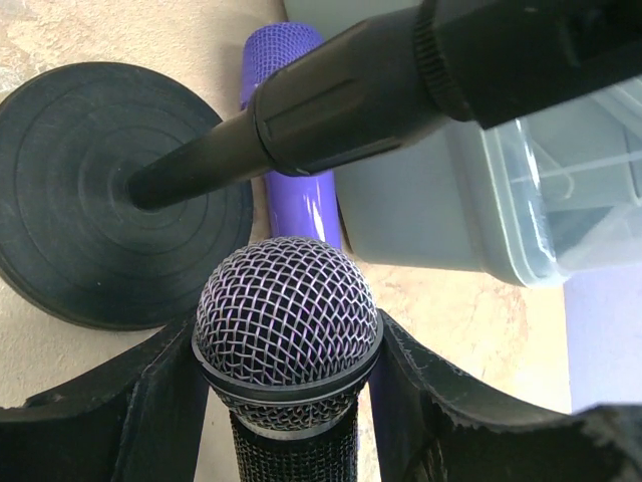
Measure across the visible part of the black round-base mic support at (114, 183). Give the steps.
Physical size ~ 10.5 cm
Edge pixels: (22, 295), (191, 91)
Size in pixels = sqrt((191 - 22)**2 + (295 - 91)**2) = 265 px
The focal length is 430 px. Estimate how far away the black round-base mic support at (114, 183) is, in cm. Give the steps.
Distance = focal length * physical size / size in pixels = 430 * 10.5 / 265 = 17.0 cm
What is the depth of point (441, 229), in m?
0.203
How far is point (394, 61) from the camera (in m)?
0.068
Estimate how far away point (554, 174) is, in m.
0.164
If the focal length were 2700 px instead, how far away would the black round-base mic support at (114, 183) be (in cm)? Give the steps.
Distance = focal length * physical size / size in pixels = 2700 * 10.5 / 265 = 107.0 cm
